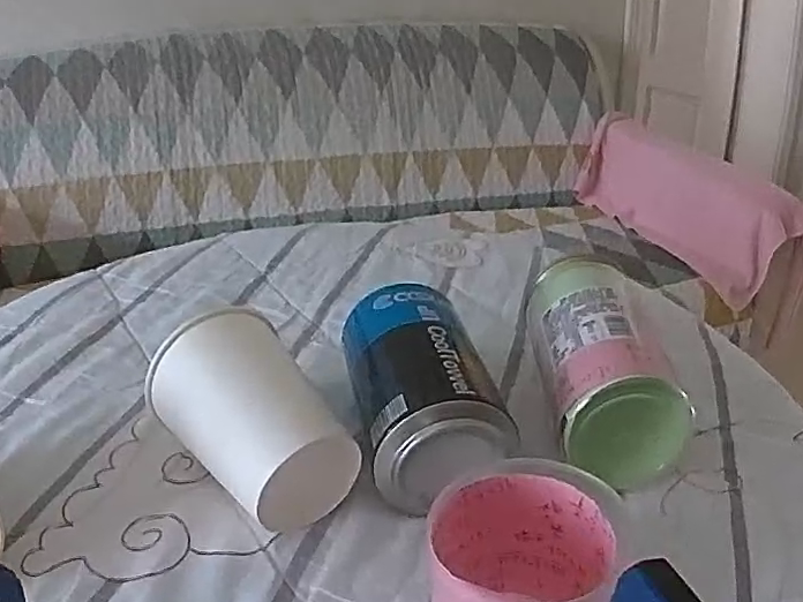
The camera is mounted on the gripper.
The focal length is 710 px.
**Camera distance of the white paper cup at (224, 384) (cm)?**
29.3 centimeters

**How long is the white paper cup at (224, 384), measured along its longest visible side (cm)?**
10.2 centimeters

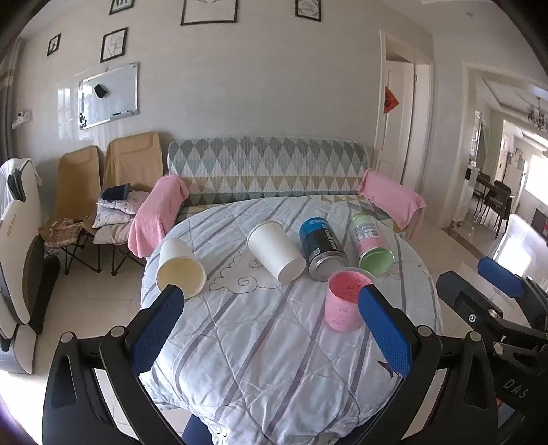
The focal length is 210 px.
**Camera distance of the pink-green can at (375, 258) (cm)?**
30.8 centimeters

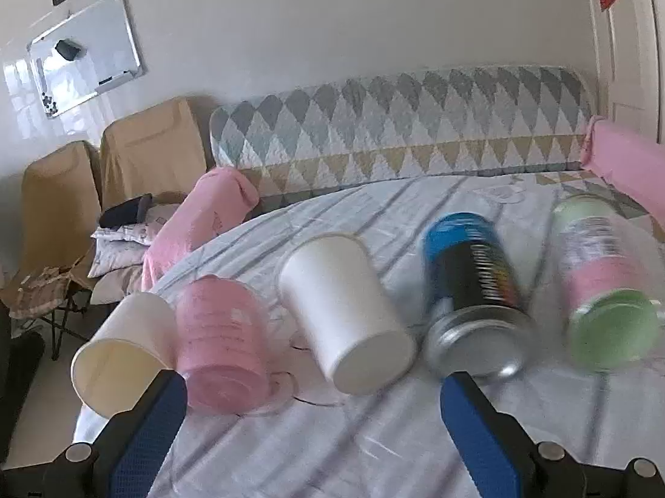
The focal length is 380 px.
**Camera distance of the white paper cup at (330, 285) (cm)?**
21.5 centimeters

